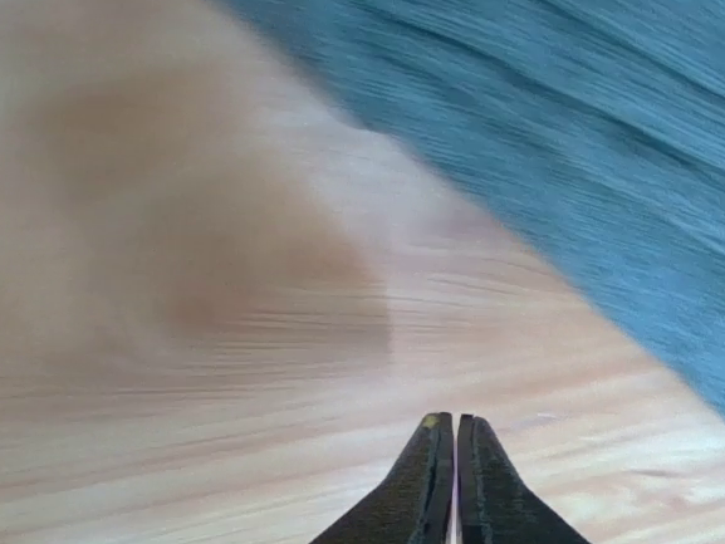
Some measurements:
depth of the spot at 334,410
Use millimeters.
I'd estimate 170 millimeters.
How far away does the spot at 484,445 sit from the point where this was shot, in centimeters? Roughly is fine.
Roughly 12 centimeters.
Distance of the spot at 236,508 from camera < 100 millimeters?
No
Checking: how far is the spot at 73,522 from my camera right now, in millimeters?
164 millimeters, roughly.
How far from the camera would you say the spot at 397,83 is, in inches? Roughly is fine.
I'd estimate 5 inches.
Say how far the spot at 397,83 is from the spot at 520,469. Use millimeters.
They're about 105 millimeters apart.
